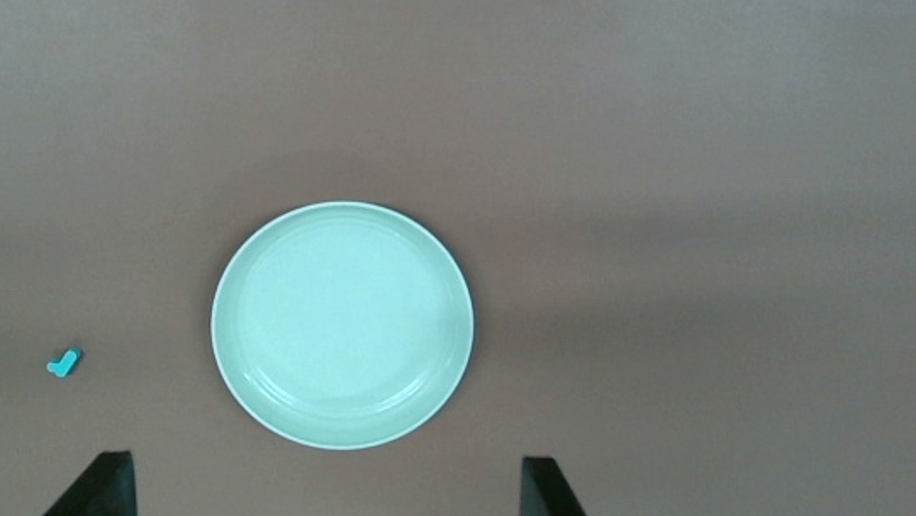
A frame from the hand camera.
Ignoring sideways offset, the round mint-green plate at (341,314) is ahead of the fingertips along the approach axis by 13.7 in.
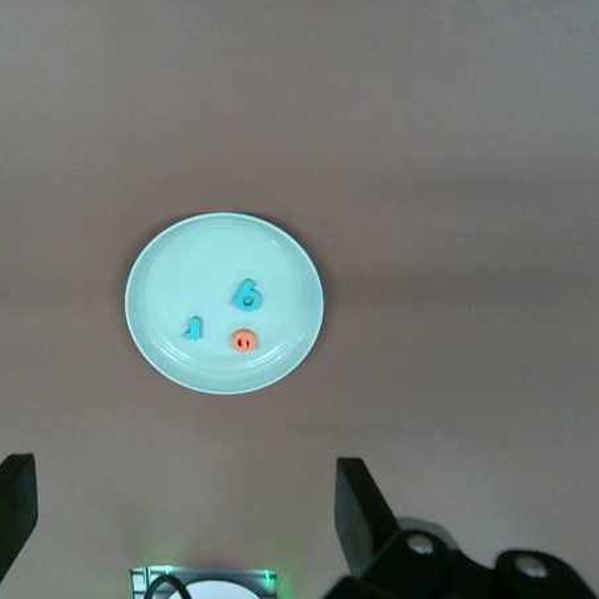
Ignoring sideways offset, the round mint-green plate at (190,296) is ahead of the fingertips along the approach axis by 14.6 in.
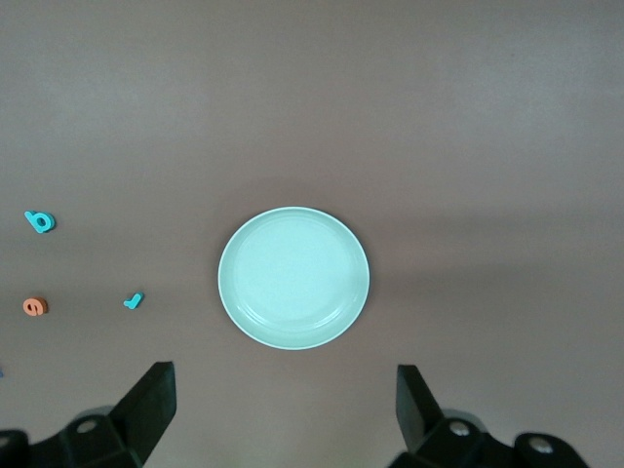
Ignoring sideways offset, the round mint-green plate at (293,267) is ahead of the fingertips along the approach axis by 13.6 in.
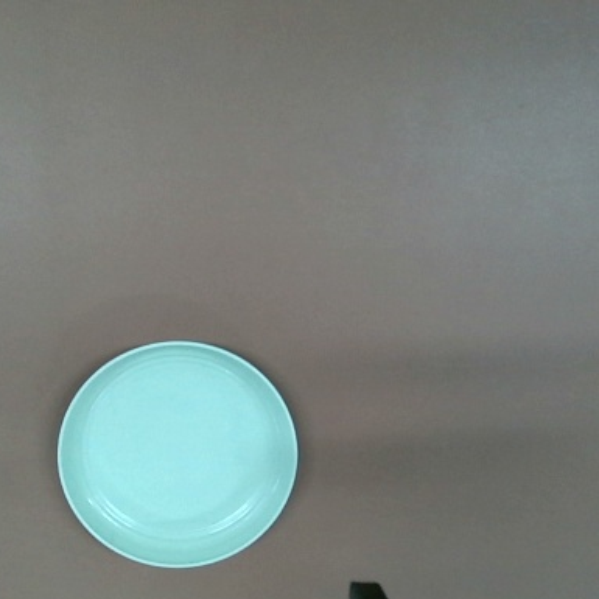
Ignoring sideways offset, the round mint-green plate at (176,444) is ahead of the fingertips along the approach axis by 13.8 in.
